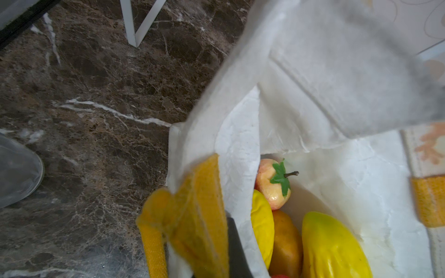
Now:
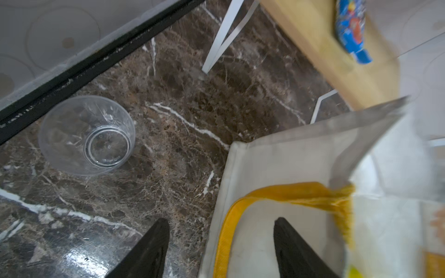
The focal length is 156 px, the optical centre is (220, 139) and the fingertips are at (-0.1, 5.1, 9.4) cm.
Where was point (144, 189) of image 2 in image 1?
[76, 215]
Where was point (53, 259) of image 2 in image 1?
out of view
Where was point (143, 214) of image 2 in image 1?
[81, 246]
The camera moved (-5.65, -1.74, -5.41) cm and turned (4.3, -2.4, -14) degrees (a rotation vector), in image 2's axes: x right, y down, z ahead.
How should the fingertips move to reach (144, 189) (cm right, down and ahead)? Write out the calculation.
Match in image 1: (76, 215)
Lens distortion: small
With the camera's turn undone = (76, 215) rotated by (-4.3, 2.4, 14) degrees = (68, 190)
Parallax in x = 68 - 144 = -76 px
Pixels from centre = 68 - 220 = -152 px
Depth = (focal length * move right - pixels from centre * move ahead) / parallax = (156 * (-5.65) - (-152) * (-5.41)) / (-76) = (-881.4 - 822.32) / (-76) = -1703.72 / (-76) = 22.4 cm
Right of the camera ~ -10.9 cm
Down from the camera ~ 6.8 cm
From the fingertips = (right, down, depth) - fingertips = (-10.9, 6.8, 22.4) - (-0.1, 5.1, 9.4) = (-10.8, 1.7, 13.0) cm
Would closing now pinch that exact spot? no
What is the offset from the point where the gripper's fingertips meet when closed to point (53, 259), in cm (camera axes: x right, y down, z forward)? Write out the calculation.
Match in image 1: out of view, so can't triangulate
Depth by eye ~ 17.6 cm
Right of the camera ~ -19.0 cm
Down from the camera ~ 12.7 cm
From the fingertips = (right, down, depth) - fingertips = (-19.0, 12.7, 17.6) - (-0.1, 5.1, 9.4) = (-18.9, 7.6, 8.2) cm
Would closing now pinch that exact spot? no
